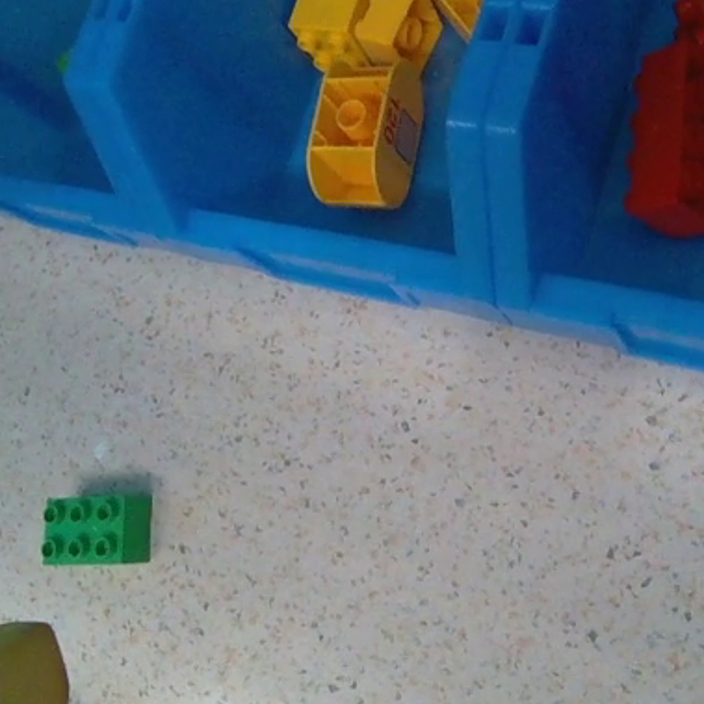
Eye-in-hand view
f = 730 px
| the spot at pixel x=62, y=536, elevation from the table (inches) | 0.8 |
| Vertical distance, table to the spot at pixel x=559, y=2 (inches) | 4.3 |
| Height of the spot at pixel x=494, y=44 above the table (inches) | 4.4 |
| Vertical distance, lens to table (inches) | 11.4 |
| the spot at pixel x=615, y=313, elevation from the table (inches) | 2.1 |
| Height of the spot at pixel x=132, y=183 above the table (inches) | 3.0 |
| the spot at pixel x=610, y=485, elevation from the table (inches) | 0.0 |
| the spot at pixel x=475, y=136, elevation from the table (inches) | 4.3 |
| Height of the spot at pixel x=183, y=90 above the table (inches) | 3.1 |
